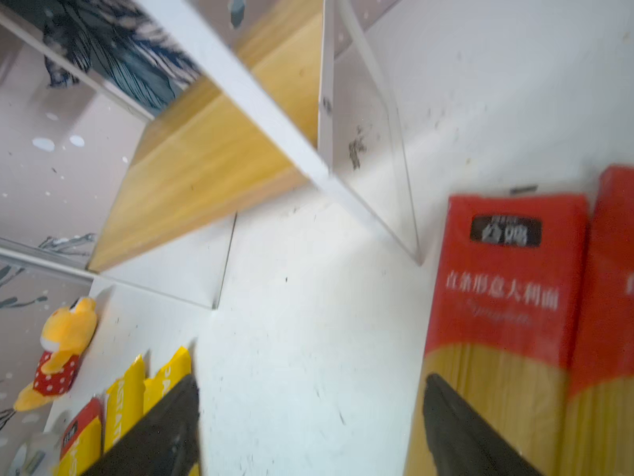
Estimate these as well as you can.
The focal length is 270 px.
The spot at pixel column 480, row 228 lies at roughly 18.8 cm from the camera.
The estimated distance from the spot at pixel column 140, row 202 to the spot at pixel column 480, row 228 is 27.5 cm.
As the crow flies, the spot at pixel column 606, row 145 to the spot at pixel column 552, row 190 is 4.2 cm.
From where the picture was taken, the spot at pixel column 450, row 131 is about 26.1 cm away.
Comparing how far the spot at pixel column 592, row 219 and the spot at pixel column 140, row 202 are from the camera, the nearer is the spot at pixel column 592, row 219.
